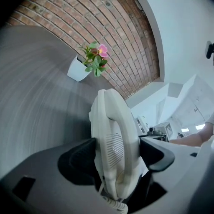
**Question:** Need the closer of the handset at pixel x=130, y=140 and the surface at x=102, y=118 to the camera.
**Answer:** the handset at pixel x=130, y=140

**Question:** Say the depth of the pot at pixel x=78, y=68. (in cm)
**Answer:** roughly 17.9cm

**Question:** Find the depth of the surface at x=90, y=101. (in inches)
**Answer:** roughly 9.1in

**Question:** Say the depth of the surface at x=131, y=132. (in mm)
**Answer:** roughly 90mm

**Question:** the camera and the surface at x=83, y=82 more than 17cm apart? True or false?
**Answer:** true

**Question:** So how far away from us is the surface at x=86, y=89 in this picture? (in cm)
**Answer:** roughly 25.0cm

